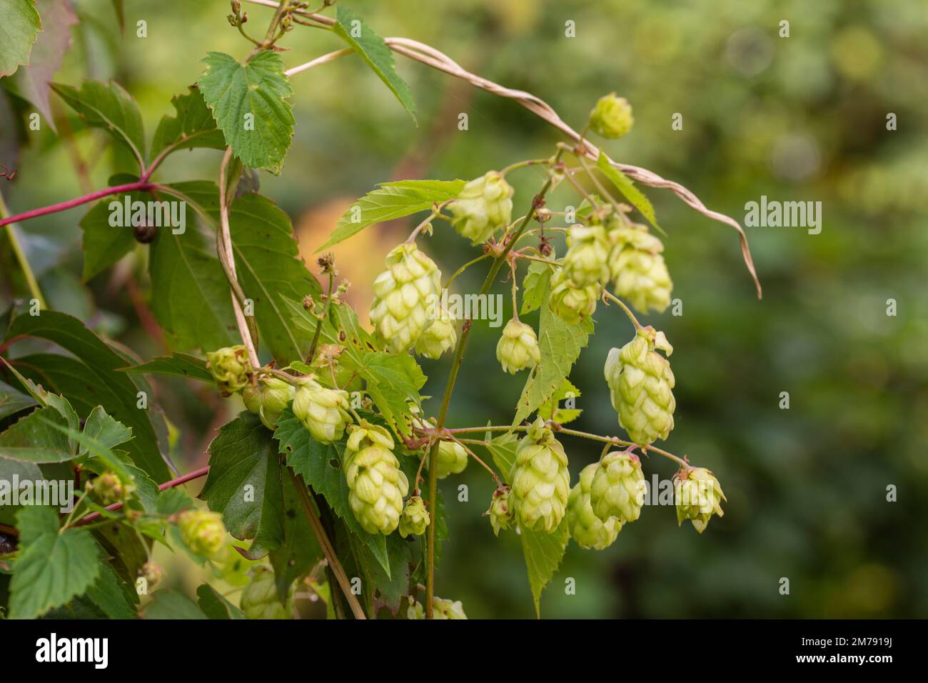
What's the distance between the red plant stem located at (160,488) and the green hop cone located at (642,386)?
[A] 12 in [B] 6 in [C] 26 in
[B] 6 in
